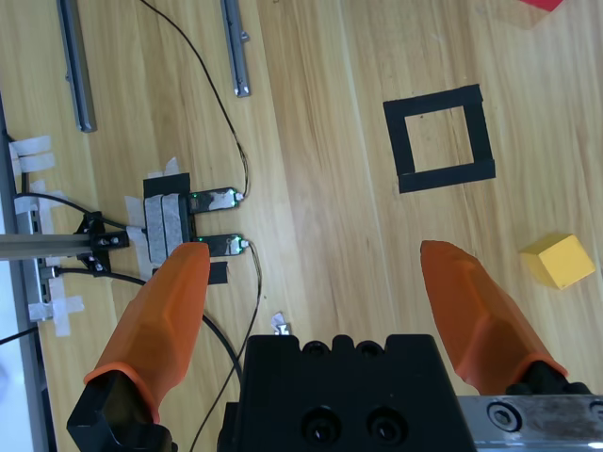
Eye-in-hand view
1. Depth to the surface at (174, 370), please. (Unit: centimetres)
about 10.3 centimetres
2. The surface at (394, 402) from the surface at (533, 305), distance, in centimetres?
about 39.4 centimetres
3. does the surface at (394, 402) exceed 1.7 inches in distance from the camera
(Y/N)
Y
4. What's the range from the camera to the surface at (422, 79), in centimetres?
about 39.8 centimetres
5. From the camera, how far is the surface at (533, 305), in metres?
about 0.386 metres
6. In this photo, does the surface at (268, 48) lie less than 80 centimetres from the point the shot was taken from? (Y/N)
Y
